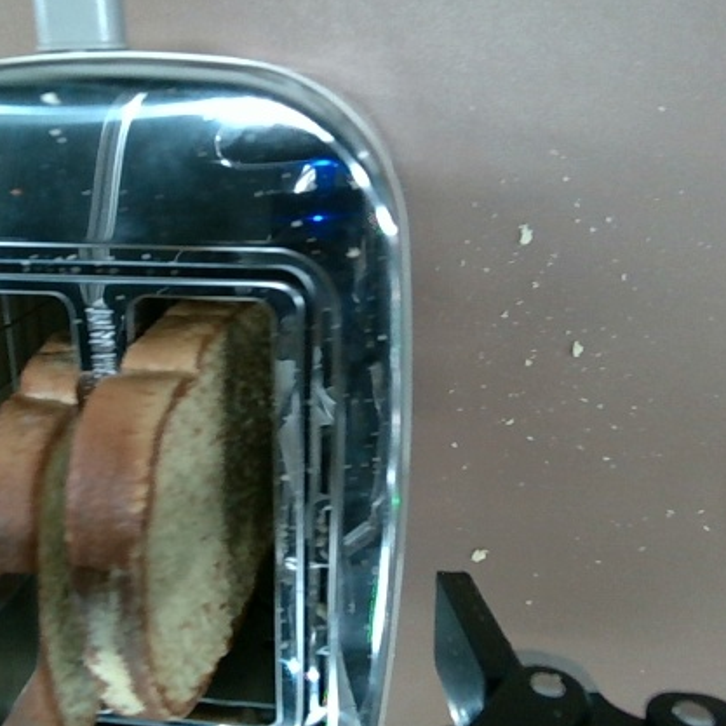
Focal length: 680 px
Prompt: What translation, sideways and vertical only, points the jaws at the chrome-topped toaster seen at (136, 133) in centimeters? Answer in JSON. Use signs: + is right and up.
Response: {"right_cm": -2.2, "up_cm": 10.8}

